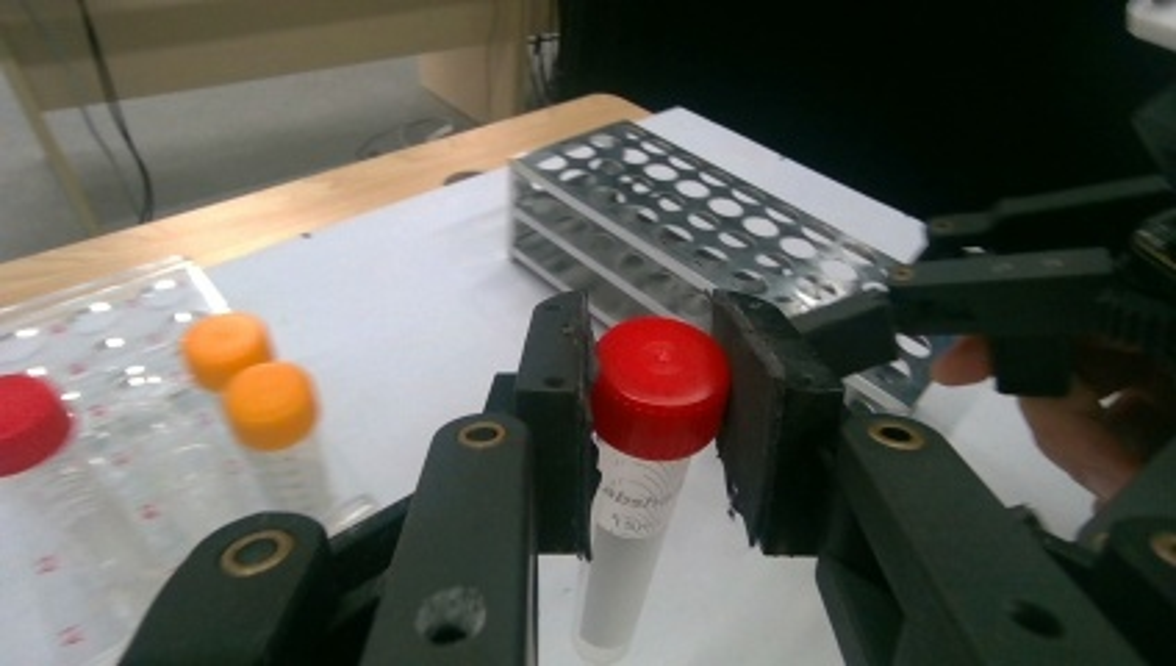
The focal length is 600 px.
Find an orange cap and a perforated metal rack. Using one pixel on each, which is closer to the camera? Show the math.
Orange cap: at (270, 406), depth ≈ 14.5 cm
Perforated metal rack: at (647, 228), depth ≈ 31.0 cm
Compare the depths: 14.5 < 31.0
Answer: orange cap
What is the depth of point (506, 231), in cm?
42.0
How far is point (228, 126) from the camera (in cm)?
186.6
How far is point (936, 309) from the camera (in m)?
0.17
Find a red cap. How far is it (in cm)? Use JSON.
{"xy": [664, 381], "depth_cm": 9.6}
